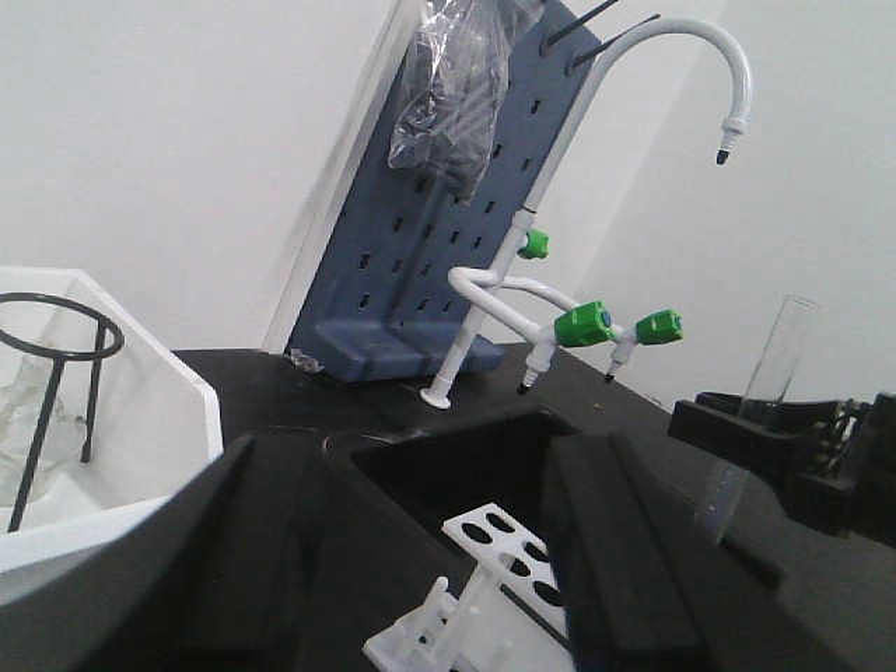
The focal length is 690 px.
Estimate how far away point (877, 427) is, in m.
0.34
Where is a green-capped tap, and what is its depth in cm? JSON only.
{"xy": [585, 325], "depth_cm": 66.9}
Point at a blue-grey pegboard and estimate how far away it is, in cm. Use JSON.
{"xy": [384, 314], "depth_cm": 95.3}
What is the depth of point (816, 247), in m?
1.27
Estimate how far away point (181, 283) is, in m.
0.71
